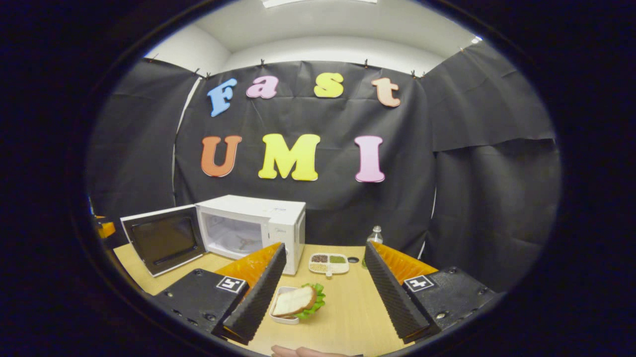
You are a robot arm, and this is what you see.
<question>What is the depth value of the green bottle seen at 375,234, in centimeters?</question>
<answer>Maybe 52.9 centimeters.</answer>
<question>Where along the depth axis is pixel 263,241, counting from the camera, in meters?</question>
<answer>0.504 meters from the camera.</answer>
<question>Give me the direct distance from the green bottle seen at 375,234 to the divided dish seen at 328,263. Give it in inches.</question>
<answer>Close to 9.8 inches.</answer>
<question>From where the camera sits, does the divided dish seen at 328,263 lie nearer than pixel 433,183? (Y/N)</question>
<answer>Y.</answer>
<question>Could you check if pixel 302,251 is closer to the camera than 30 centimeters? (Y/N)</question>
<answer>N.</answer>
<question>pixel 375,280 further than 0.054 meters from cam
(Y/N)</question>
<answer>Y.</answer>
